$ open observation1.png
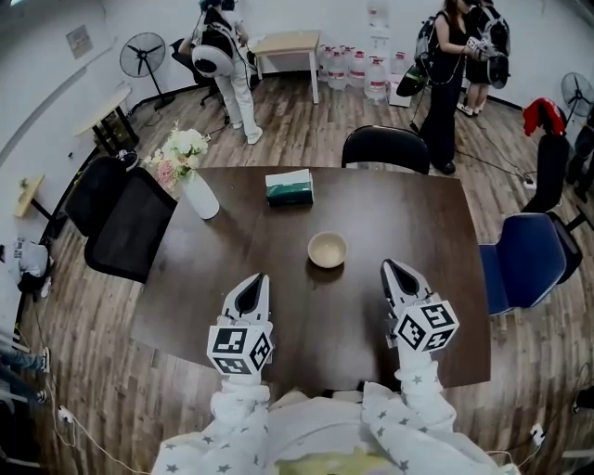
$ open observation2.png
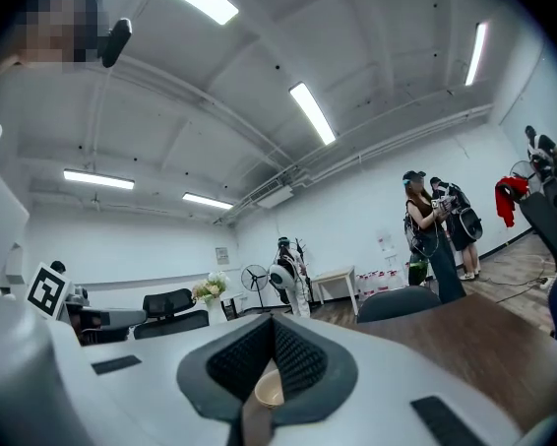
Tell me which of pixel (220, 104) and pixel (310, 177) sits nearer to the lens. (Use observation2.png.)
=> pixel (220, 104)
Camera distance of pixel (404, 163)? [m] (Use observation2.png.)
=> 2.46
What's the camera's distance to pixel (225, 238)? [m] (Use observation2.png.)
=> 4.58
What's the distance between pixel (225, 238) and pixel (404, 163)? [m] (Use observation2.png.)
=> 5.05
